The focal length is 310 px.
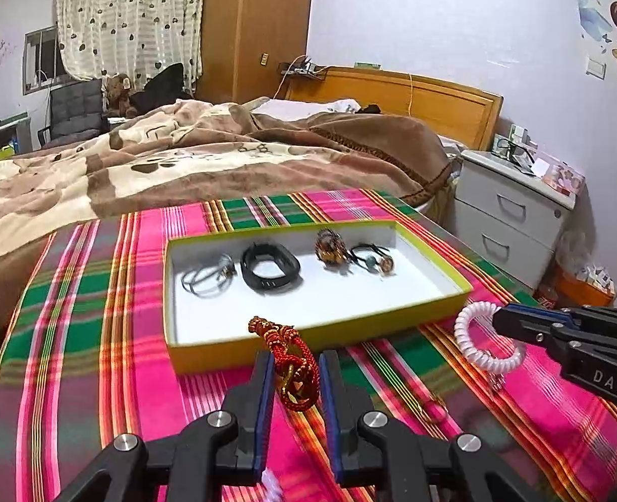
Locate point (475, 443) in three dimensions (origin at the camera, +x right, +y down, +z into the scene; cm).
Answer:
(4.5, 4.9, 6.1)

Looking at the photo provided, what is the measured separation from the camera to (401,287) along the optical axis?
0.321 meters

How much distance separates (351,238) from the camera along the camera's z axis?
378mm

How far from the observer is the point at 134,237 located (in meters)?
0.358

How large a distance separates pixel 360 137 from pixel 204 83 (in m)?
1.823

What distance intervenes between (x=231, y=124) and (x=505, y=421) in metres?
1.370

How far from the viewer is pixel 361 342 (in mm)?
249

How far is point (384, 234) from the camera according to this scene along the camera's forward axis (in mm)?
393

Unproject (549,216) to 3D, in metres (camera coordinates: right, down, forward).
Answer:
(0.715, -0.123, 0.709)

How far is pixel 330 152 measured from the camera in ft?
3.367

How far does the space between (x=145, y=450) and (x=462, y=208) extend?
1.059 meters

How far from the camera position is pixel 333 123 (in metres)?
1.086

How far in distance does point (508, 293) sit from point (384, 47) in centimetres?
167.3

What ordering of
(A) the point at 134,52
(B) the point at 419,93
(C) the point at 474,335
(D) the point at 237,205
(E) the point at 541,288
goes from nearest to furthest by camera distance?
(C) the point at 474,335 → (D) the point at 237,205 → (E) the point at 541,288 → (B) the point at 419,93 → (A) the point at 134,52

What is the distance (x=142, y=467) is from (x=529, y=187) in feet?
3.334

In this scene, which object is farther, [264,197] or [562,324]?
[264,197]

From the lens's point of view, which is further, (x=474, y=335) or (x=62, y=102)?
(x=62, y=102)

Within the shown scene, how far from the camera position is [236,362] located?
207mm

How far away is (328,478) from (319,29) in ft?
7.831

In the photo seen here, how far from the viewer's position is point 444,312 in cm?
27.7

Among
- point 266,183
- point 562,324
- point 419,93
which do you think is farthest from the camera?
point 419,93

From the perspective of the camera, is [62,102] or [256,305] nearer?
[256,305]

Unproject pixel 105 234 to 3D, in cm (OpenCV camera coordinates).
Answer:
(-27.7, -2.8, 35.7)
